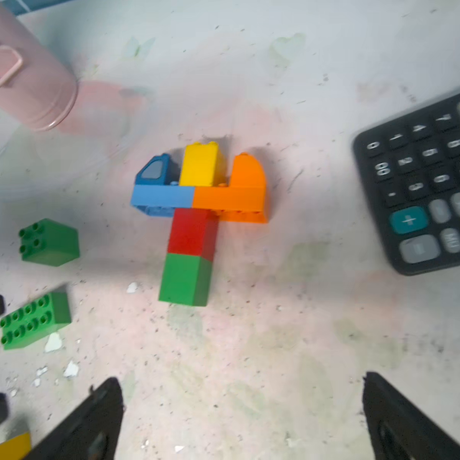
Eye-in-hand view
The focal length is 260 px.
Input: Using screen coordinates where y increases downward, is the dy needed to move a cursor from the yellow brick near (205,165) to the green square lego brick near (187,270) positive or negative?
A. positive
B. negative
Output: A.
Input: A horizontal line sweeps up the photo from the bottom edge. Which of the yellow brick near (205,165) or the green square lego brick near (187,270) does it touch first?
A. the green square lego brick
B. the yellow brick
Output: A.
